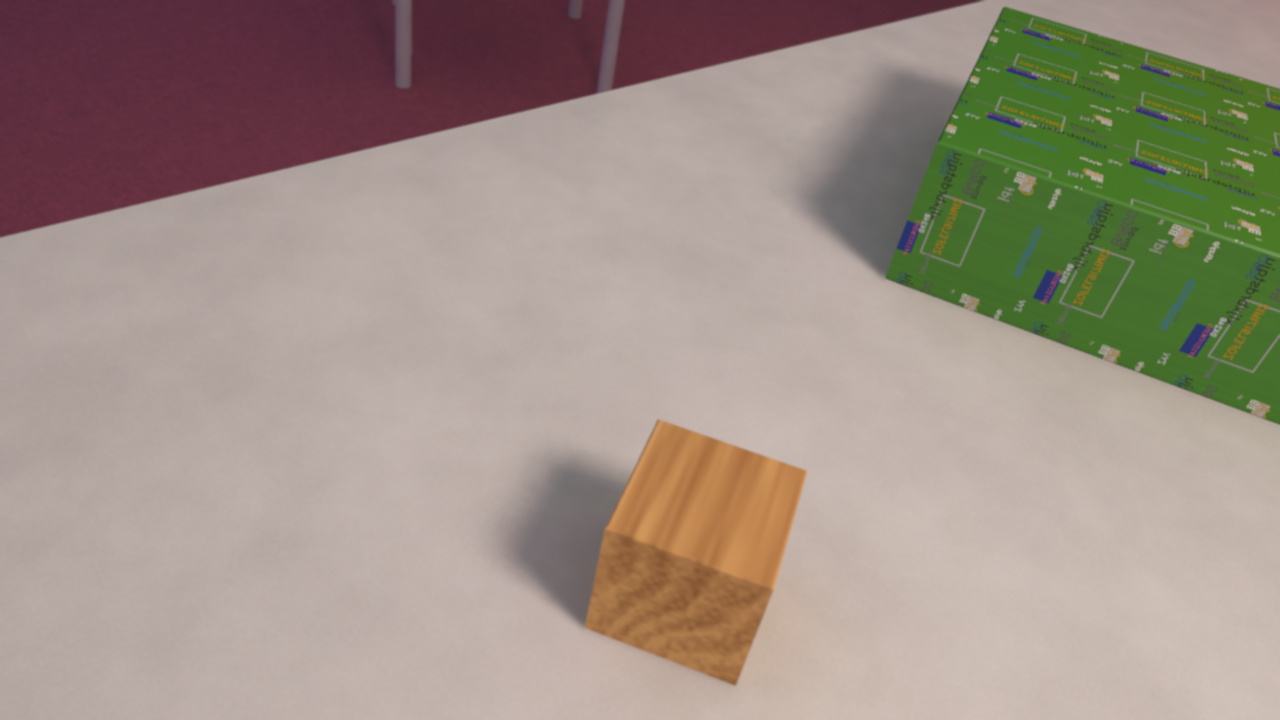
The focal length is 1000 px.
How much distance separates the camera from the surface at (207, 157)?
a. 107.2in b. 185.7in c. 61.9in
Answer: c. 61.9in
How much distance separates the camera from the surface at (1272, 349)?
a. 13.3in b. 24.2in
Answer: a. 13.3in
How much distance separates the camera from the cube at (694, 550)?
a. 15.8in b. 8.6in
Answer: b. 8.6in
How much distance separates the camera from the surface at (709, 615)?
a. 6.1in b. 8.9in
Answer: b. 8.9in
